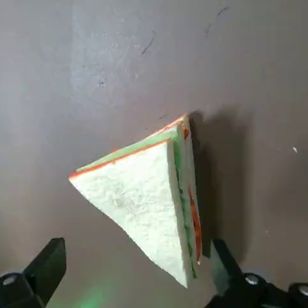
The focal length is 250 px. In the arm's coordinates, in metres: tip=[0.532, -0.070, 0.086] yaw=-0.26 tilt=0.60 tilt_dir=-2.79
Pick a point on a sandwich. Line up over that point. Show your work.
Sandwich: at (140, 199)
Going straight down, the gripper lands at: (167, 208)
Gap right in the picture ~ -0.023 m
Gap up in the picture ~ 0.001 m
Picture right, in the arm's axes = (cos(yaw), sin(yaw)) = (cos(-0.26), sin(-0.26)) = (0.966, -0.257)
Picture up, in the arm's axes = (-sin(yaw), cos(yaw)) = (0.257, 0.966)
Move = gap right * picture right + gap up * picture up = -0.023 * (0.966, -0.257) + 0.001 * (0.257, 0.966) = (-0.022, 0.007) m
New position = tip + move = (0.532, -0.070) + (-0.022, 0.007) = (0.510, -0.063) m
Length of the move = sqrt((-0.022)**2 + 0.007**2) = 0.023 m
Lined up before the move (within 0.02 m)? 0.023 >= 0.02, so no
